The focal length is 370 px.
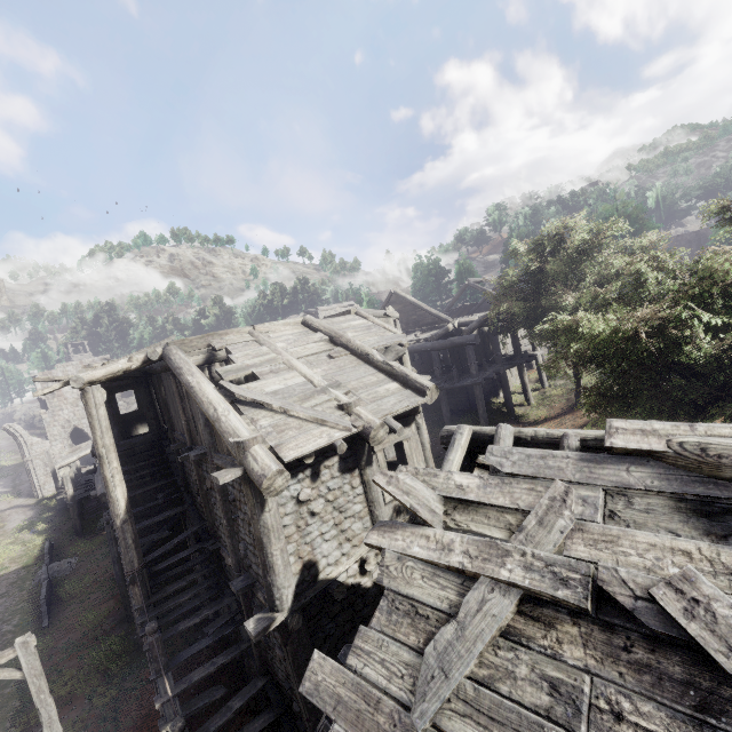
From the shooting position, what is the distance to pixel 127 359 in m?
10.3

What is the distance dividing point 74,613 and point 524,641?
2218cm

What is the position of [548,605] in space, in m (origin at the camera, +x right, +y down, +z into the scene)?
(1.60, 2.10, 3.21)

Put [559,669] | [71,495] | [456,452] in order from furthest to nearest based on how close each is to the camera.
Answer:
[71,495], [456,452], [559,669]

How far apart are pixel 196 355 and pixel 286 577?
36.2 ft

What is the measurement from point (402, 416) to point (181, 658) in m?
8.22

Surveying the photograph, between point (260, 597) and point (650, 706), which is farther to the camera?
point (260, 597)

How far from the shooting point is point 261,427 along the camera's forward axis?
7859 millimetres

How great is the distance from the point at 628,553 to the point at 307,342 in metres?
9.87

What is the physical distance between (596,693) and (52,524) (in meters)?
35.3

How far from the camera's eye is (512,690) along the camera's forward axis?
292 cm

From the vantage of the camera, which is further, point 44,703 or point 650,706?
point 44,703

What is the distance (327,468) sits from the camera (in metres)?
8.17

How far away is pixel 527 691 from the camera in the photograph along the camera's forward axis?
287 cm

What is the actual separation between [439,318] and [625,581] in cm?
2127

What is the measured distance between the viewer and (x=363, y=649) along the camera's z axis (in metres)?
3.74

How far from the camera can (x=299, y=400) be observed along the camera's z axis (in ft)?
28.9

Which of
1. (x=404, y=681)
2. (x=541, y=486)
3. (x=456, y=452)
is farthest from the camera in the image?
(x=456, y=452)

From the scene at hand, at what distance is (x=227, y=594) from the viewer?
34.8ft

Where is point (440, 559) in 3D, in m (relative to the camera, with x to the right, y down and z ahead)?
(0.80, 2.08, 3.93)

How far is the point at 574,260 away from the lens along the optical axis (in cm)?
1664

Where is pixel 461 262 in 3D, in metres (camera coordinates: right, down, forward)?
(11.01, -11.93, 42.19)

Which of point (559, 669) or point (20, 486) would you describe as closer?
point (559, 669)
